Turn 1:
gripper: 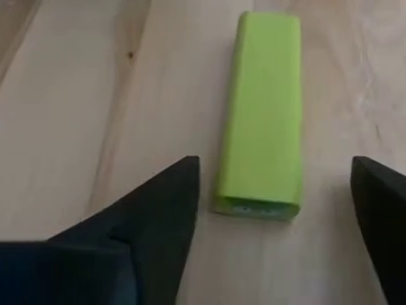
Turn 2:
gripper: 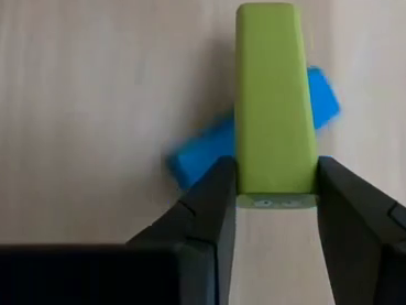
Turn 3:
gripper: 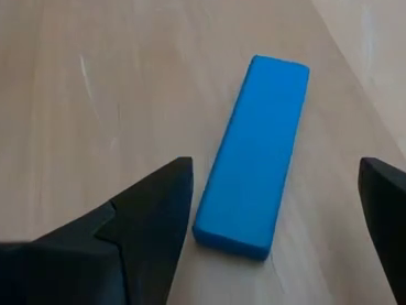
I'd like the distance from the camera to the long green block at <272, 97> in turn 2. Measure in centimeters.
Around 11.2 cm.
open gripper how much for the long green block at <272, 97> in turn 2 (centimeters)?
Around 2.3 cm.
